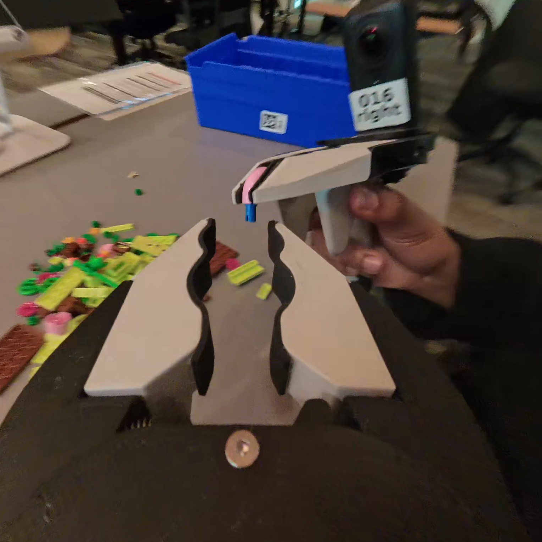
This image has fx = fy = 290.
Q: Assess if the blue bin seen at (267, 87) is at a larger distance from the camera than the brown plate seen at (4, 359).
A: yep
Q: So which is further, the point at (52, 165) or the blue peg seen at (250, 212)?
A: That would be the point at (52, 165).
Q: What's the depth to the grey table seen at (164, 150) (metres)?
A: It's roughly 0.415 m from the lens.
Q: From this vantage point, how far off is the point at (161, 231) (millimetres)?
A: That's 306 mm.
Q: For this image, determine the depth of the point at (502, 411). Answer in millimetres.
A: Depth: 199 mm.
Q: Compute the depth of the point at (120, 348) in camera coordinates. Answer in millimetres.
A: About 71 mm from the camera.
